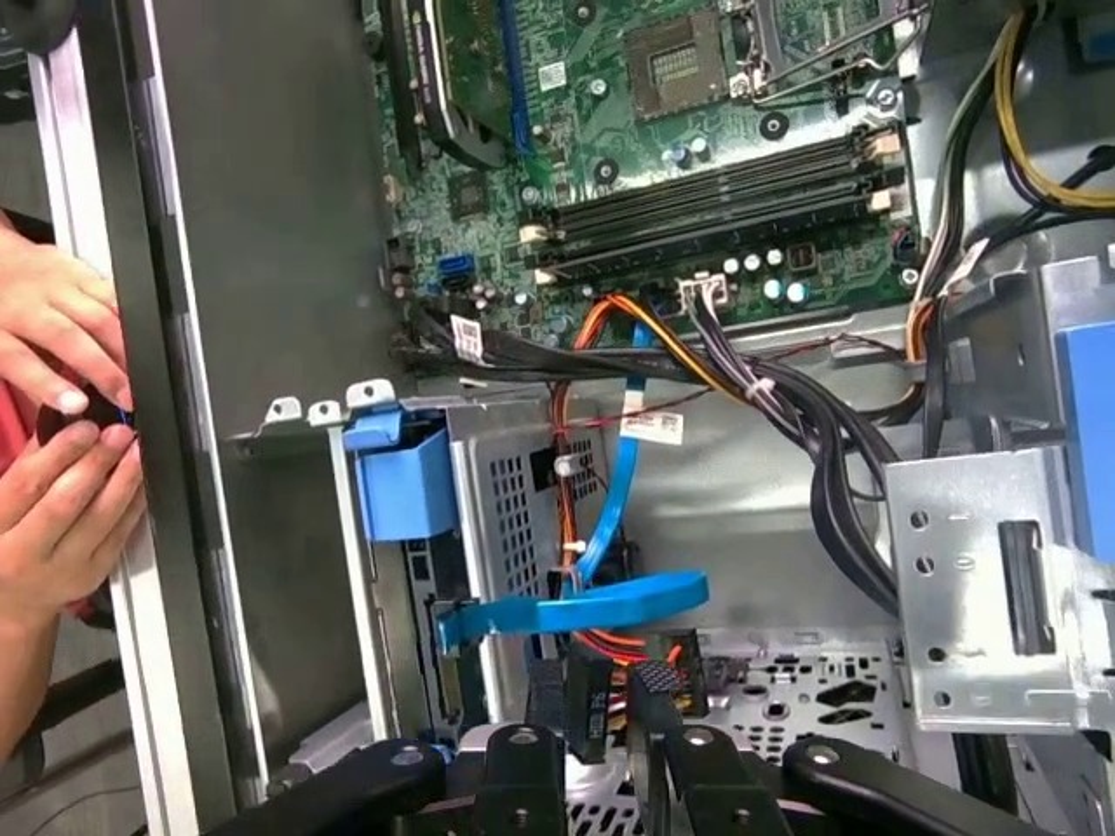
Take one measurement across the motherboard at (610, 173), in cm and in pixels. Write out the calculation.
Real size ~ 24.8 cm
Edges: (387, 173), (908, 173)
Size in the image = 908 - 387 = 521 px
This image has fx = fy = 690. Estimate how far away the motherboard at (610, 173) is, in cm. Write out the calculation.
Distance = focal length * real size / size in the image = 690 * 24.8 / 521 = 32.8 cm
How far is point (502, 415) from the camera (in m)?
0.247
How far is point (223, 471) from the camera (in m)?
0.224
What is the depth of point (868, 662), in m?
0.293
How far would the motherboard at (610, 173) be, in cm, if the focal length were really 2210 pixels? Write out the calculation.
Distance = focal length * real size / size in the image = 2210 * 24.8 / 521 = 105.2 cm
